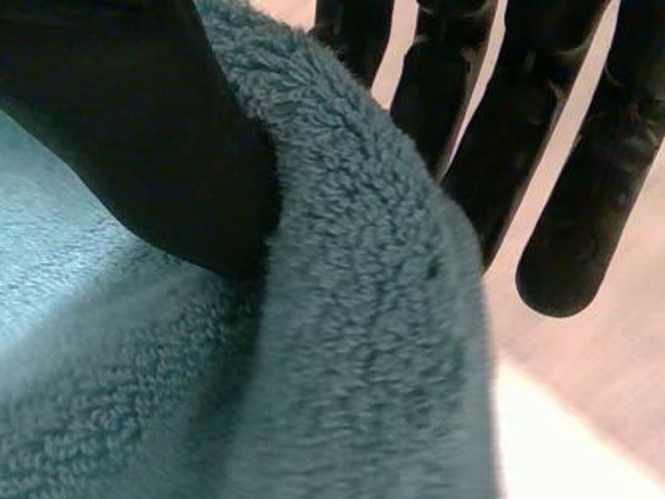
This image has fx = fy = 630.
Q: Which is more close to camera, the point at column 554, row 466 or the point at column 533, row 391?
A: That would be the point at column 554, row 466.
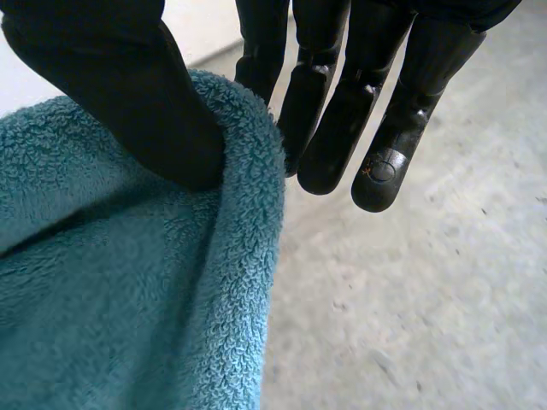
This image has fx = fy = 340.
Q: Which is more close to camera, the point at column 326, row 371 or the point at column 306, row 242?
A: That would be the point at column 326, row 371.
